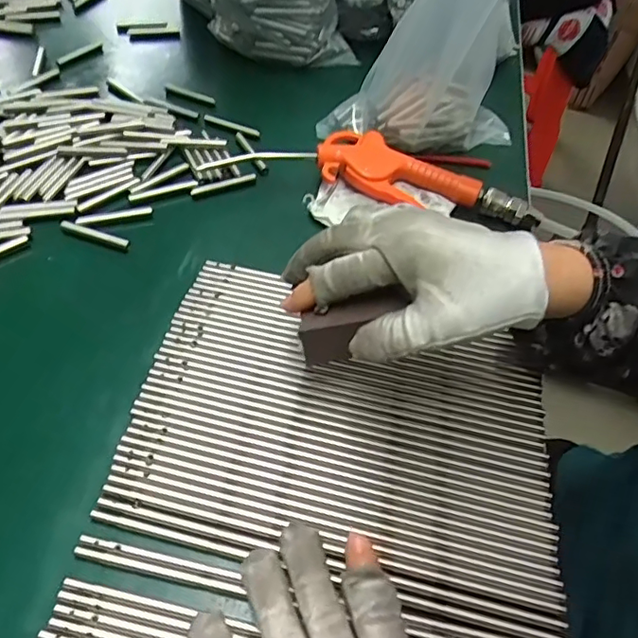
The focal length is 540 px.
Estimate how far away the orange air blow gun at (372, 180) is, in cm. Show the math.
Opposite edges: (217, 160), (541, 223)
Real size ≈ 28.2 cm
Size in the image = √((541 - 217)² + (223 - 160)²) = 330 px
Distance from the camera = focal length × real size / size in the image = 540 × 28.2 / 330 = 46.1 cm
